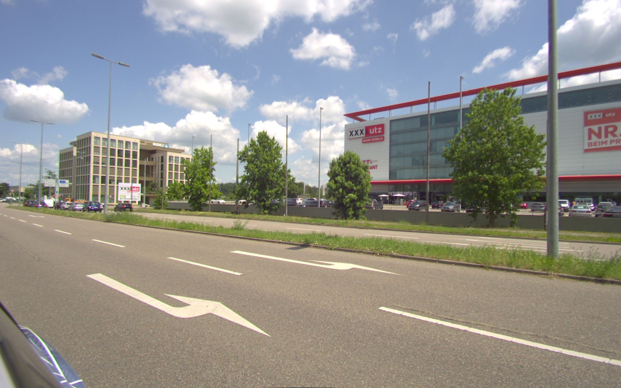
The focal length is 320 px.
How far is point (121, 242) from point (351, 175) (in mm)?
22960

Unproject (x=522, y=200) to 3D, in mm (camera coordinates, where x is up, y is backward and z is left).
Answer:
(-516, -23237, -15581)

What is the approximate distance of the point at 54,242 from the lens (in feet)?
37.7

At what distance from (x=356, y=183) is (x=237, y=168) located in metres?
18.2

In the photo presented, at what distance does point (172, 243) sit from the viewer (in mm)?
10836

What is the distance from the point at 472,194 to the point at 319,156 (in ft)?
72.5

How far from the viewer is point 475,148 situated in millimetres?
22300

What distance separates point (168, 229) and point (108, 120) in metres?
14.6

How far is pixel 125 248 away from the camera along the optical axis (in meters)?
9.99

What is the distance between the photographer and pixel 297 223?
2829 cm

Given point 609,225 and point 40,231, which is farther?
point 609,225

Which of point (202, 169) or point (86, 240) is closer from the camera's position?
point (86, 240)

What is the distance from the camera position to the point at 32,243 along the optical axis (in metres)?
11.5

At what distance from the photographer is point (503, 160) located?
73.4ft

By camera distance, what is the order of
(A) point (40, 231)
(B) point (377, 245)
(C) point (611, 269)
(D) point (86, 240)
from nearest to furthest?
(C) point (611, 269)
(B) point (377, 245)
(D) point (86, 240)
(A) point (40, 231)

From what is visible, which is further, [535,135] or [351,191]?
[351,191]

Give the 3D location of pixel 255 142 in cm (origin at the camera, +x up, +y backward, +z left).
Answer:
(627, -4097, 639)

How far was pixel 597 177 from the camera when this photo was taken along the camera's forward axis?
59.7 metres

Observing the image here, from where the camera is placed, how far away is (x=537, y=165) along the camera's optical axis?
21129 millimetres

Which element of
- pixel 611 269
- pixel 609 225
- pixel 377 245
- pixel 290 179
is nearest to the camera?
pixel 611 269

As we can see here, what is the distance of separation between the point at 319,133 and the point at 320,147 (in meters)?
1.79

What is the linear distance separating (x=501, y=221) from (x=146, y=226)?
28.0 m

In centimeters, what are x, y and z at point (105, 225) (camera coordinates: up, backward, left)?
(-189, -1905, 1181)
